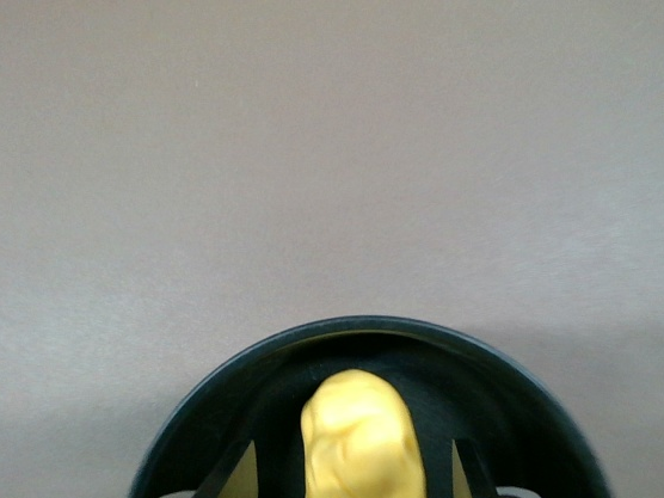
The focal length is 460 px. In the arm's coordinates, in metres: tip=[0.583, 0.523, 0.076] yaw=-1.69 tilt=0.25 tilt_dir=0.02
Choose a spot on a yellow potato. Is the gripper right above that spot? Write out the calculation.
Yellow potato: pixel (366, 483)
Going straight down, the gripper lands at: (359, 442)
Gap right in the picture ≈ 0.003 m
Gap up in the picture ≈ -0.016 m
Picture right, in the arm's axes = (cos(yaw), sin(yaw)) = (cos(-1.69), sin(-1.69)) = (-0.119, -0.993)
Picture up, in the arm's axes = (-sin(yaw), cos(yaw)) = (0.993, -0.119)
Move = gap right × picture right + gap up × picture up = 0.003 × (-0.119, -0.993) + (-0.016) × (0.993, -0.119) = (-0.016, -0.001) m
Target = tip + move = (0.583, 0.523) + (-0.016, -0.001) = (0.567, 0.522) m
Length of the move = √((-0.016)² + (-0.001)²) = 0.016 m
Lined up (within 0.02 m)? 0.016 < 0.02, so yes
